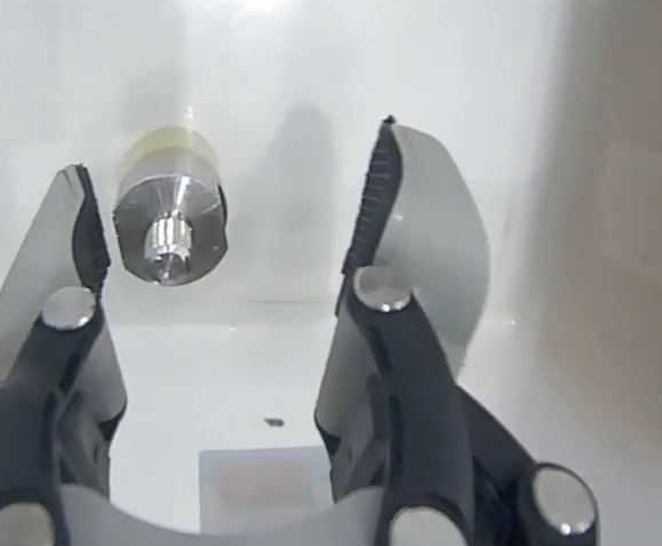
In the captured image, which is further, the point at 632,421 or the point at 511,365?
the point at 511,365

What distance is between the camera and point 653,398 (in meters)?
0.143

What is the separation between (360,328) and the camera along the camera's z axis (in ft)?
0.292

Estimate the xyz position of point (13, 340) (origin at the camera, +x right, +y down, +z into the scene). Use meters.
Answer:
(-0.052, 0.012, 0.085)

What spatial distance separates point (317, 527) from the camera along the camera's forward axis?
6.6 cm

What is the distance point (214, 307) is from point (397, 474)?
105 millimetres

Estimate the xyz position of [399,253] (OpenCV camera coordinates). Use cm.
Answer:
(1.2, -0.4, 10.4)

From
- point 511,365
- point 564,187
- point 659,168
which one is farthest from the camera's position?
point 511,365

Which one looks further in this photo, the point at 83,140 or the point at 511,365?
the point at 511,365

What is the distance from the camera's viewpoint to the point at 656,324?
14.0 cm

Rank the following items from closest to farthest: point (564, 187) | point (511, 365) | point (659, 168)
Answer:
1. point (659, 168)
2. point (564, 187)
3. point (511, 365)

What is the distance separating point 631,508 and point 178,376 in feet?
0.399

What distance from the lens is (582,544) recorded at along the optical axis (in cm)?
7.3

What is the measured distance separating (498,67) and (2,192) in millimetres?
142

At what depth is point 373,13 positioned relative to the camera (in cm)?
13.7

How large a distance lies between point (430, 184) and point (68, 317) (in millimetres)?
69

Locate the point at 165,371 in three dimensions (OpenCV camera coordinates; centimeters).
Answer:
(-5.2, 3.1, 17.2)

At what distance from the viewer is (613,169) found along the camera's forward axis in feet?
0.478

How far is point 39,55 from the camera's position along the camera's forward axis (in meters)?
0.121

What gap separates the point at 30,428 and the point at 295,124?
0.336ft

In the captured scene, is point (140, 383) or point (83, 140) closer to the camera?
point (83, 140)

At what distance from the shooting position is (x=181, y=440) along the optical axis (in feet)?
0.602
